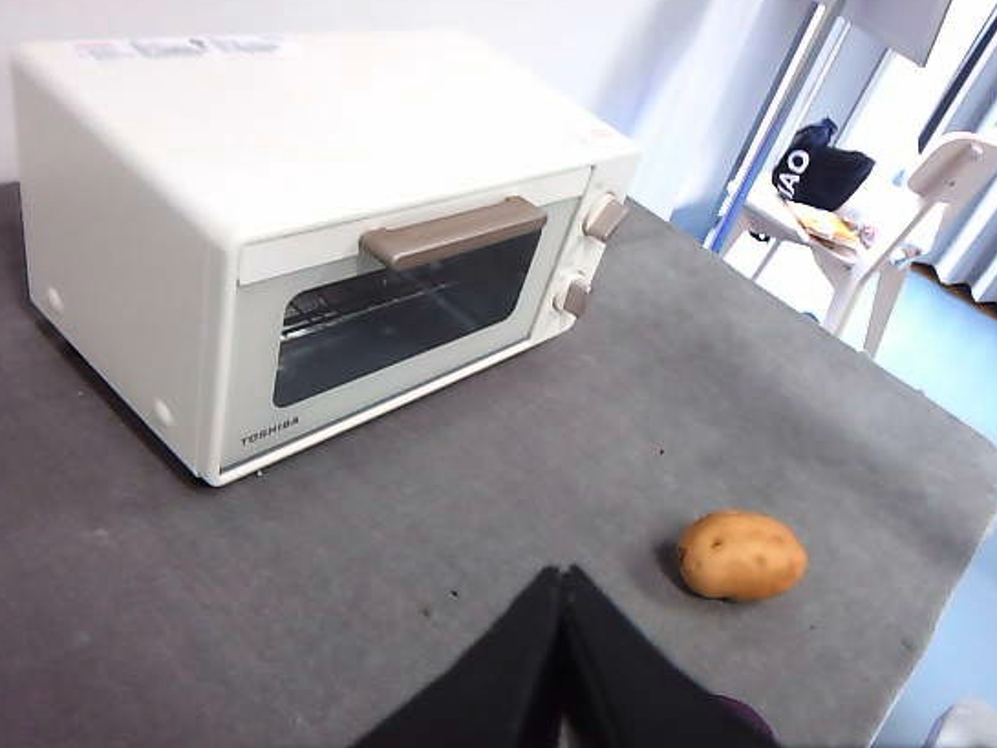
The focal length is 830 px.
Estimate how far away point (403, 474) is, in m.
0.592
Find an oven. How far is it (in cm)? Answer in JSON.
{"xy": [330, 224], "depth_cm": 43.0}
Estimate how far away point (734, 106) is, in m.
1.693
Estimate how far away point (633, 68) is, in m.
1.311
